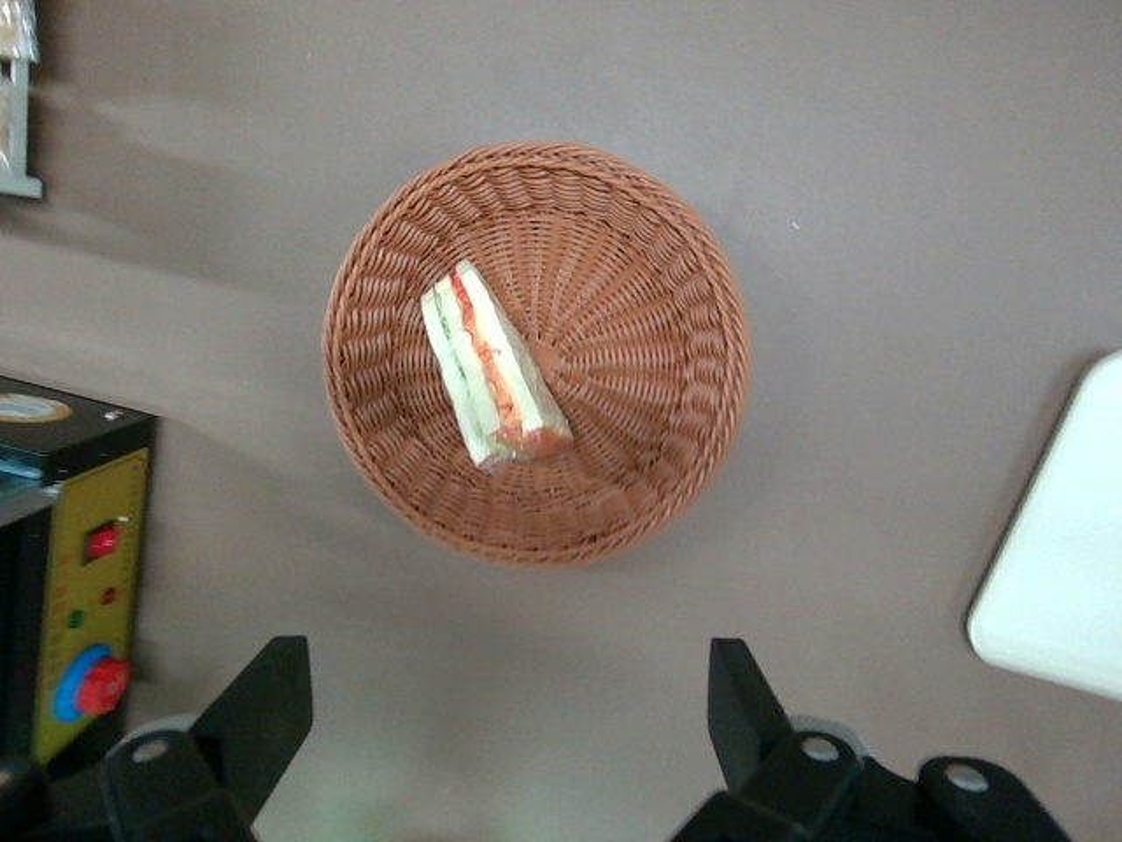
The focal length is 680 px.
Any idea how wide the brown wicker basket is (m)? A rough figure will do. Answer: 0.29m.
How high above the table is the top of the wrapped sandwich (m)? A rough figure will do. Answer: 0.12m.
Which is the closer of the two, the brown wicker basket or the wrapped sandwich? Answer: The wrapped sandwich.
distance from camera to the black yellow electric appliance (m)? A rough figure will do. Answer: 0.45m.
